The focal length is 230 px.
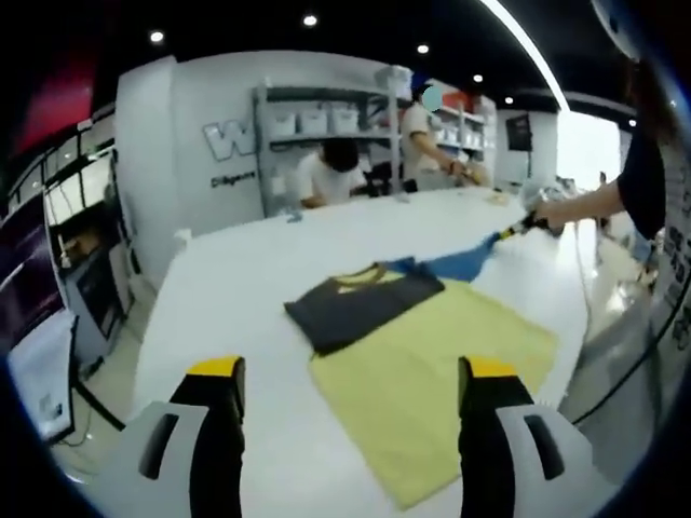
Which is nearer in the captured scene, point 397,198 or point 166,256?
point 397,198

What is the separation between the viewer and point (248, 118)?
2.09 m

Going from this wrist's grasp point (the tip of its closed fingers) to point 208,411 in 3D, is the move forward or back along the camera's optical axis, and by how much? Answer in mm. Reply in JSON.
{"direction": "back", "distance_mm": 68}

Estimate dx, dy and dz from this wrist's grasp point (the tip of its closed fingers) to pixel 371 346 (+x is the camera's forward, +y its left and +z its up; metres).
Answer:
(0.203, -0.035, -0.081)

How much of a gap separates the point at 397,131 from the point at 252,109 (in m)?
1.74

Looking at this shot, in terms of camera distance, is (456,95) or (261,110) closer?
(261,110)

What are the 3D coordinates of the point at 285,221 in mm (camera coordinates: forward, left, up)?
(996, 290, 170)

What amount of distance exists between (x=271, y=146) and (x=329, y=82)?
121.0 cm

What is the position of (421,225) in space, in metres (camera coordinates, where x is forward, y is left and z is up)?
(0.848, -0.274, 0.133)

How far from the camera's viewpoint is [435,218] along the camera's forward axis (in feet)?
3.04

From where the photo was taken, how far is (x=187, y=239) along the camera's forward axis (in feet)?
2.38

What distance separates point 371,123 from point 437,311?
320.0 cm

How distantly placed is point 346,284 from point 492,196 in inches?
60.01

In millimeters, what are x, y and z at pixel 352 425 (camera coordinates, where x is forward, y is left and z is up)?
(214, -3, -191)

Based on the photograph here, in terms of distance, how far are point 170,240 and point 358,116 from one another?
2860 mm

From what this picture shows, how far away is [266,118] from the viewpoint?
1.71m

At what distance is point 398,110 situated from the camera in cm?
267.3

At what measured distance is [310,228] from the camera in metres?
0.88

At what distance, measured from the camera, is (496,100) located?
3.69 metres

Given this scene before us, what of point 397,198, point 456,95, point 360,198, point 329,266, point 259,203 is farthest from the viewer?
point 456,95

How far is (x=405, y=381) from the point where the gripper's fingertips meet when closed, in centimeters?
19.5

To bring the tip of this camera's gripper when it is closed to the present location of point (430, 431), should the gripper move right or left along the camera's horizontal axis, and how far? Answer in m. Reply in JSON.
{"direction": "right", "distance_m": 0.093}

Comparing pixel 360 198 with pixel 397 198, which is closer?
pixel 397 198

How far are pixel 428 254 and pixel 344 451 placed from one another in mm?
531

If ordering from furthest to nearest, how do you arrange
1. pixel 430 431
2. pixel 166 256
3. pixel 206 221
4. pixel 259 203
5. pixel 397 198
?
pixel 259 203 > pixel 206 221 > pixel 166 256 > pixel 397 198 > pixel 430 431

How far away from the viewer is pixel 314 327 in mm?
359

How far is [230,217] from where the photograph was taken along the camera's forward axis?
7.885 ft
